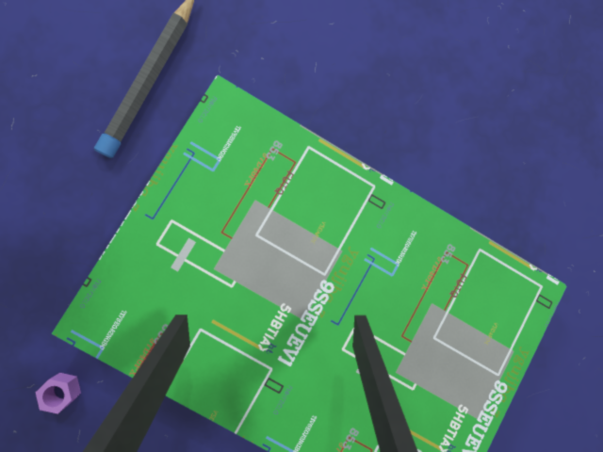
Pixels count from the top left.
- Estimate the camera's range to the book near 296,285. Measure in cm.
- ~16.1 centimeters
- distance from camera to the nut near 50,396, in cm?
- ~16.8 centimeters
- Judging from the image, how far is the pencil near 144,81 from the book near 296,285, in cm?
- ~14.2 centimeters
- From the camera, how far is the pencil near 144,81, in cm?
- ~17.5 centimeters
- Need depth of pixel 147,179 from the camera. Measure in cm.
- ~18.2 centimeters
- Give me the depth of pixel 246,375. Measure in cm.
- ~15.6 centimeters
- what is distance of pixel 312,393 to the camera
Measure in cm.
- ~15.8 centimeters
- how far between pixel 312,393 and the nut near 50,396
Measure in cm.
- ~14.1 centimeters
